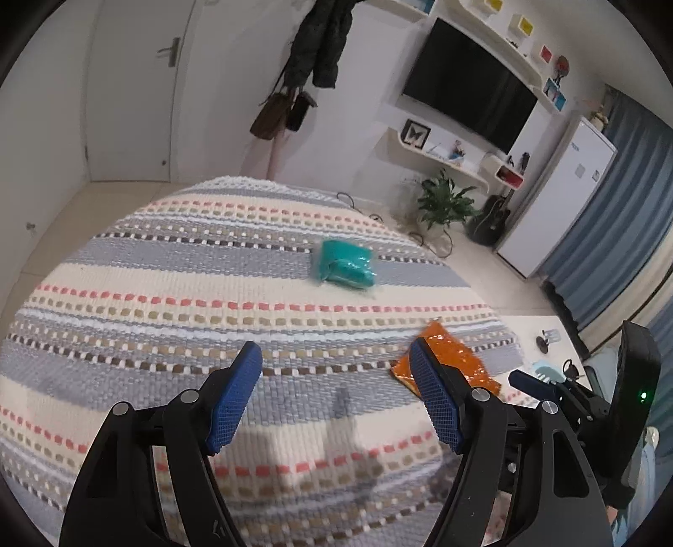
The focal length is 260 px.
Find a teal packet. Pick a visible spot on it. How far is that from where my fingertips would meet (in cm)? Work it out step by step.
Where the fingertips would meet: pixel (336, 346), depth ~ 13.1 cm
Teal packet: pixel (344, 263), depth ~ 23.8 cm
Ahead = object depth - fingertip depth = 23.8 - 13.1 = 10.7 cm
Right of the fingertips ~ 0.7 cm
Down from the fingertips ~ -4.9 cm
Straight-line distance = sqrt(ahead**2 + right**2 + down**2) = sqrt(10.7**2 + 0.7**2 + (-4.9)**2) = 11.8 cm
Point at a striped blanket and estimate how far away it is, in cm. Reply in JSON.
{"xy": [335, 452], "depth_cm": 14.8}
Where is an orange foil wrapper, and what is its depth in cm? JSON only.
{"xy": [449, 352], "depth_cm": 23.1}
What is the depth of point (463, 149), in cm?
162.1
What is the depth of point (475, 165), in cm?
173.3
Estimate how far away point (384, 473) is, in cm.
14.6
